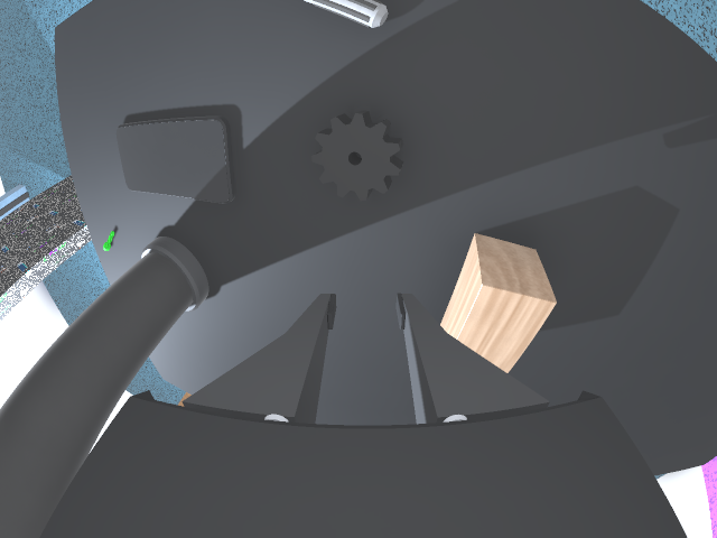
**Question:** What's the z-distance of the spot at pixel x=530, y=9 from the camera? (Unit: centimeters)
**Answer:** 10.0 centimeters

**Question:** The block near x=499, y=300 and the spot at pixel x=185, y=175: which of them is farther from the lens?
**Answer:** the spot at pixel x=185, y=175

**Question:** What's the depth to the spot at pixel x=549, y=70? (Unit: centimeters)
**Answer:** 11.7 centimeters

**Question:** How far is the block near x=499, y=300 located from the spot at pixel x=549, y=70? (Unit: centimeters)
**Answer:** 13.4 centimeters

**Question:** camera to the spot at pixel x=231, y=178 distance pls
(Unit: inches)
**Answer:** 8.1 inches

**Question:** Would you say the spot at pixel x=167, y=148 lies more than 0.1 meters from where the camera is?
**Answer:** yes

